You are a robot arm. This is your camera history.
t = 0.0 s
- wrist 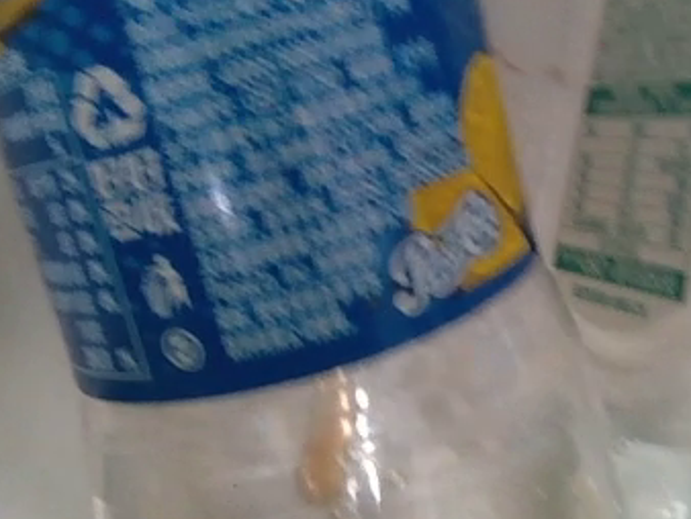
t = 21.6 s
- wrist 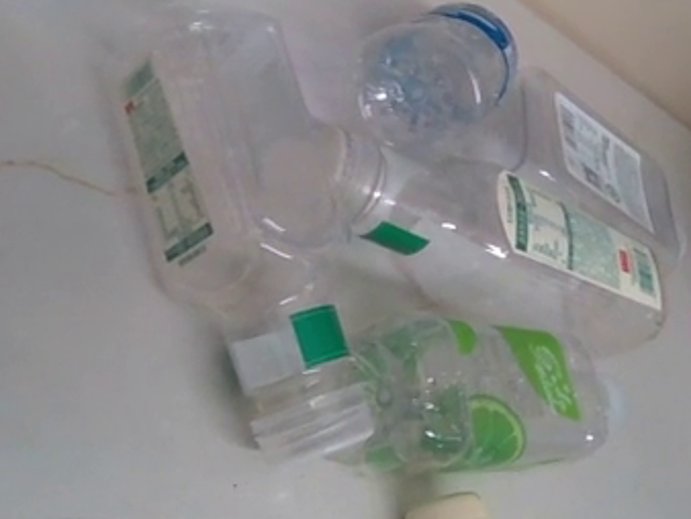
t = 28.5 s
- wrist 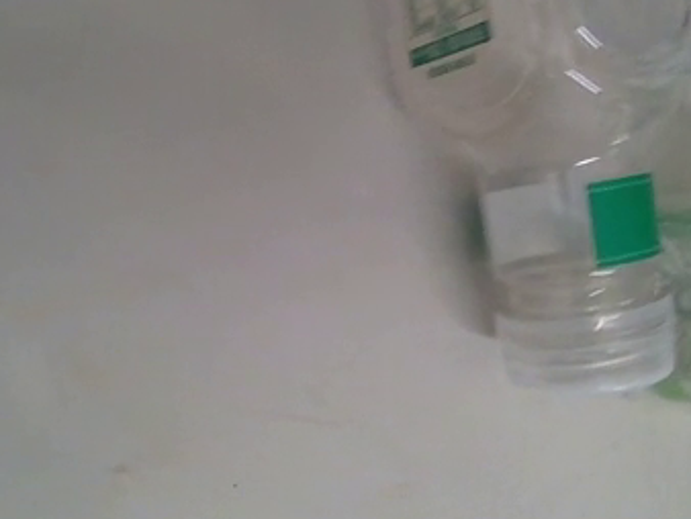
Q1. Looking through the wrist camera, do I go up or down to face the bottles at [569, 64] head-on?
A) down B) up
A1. B) up

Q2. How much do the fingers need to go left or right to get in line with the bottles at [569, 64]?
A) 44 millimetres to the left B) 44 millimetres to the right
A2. B) 44 millimetres to the right

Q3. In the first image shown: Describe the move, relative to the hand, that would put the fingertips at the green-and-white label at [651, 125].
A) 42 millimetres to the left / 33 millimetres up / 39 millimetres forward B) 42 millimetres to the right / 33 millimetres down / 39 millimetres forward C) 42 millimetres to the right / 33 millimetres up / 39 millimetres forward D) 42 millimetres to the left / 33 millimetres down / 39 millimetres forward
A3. C) 42 millimetres to the right / 33 millimetres up / 39 millimetres forward

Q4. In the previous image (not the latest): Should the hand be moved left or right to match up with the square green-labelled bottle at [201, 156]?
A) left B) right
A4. A) left

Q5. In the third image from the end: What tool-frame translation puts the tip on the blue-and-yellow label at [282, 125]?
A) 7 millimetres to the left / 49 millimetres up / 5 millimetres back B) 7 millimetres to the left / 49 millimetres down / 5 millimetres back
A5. A) 7 millimetres to the left / 49 millimetres up / 5 millimetres back

